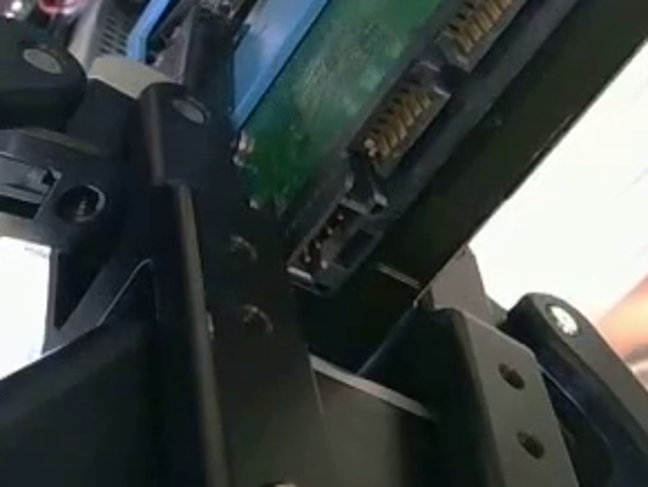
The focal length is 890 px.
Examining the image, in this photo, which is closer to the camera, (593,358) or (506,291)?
(593,358)

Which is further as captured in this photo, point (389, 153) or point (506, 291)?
point (506, 291)

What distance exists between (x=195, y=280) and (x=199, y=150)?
0.026 meters

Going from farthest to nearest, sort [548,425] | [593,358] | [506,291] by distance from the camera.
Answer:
[506,291] → [593,358] → [548,425]

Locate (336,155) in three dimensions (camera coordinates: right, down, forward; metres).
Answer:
(0.002, -0.012, 0.116)

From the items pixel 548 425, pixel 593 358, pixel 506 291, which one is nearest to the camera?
pixel 548 425

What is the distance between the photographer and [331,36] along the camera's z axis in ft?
0.421

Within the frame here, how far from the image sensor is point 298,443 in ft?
0.251

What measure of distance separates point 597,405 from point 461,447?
0.030 m

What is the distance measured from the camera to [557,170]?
0.486 metres

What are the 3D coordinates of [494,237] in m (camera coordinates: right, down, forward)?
(0.095, -0.004, 0.514)

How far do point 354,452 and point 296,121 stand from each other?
54mm

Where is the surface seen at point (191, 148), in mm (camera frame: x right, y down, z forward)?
(-16, -11, 106)

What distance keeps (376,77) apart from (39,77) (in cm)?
4.2

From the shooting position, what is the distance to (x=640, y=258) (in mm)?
535

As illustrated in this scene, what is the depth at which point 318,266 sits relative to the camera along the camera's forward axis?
0.393 feet

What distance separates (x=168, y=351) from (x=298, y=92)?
6.0 cm

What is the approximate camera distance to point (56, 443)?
0.072 m

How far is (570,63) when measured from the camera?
0.101 m

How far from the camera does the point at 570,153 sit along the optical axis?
479mm

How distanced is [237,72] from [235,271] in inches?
2.54

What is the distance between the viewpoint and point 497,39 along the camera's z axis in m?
0.104
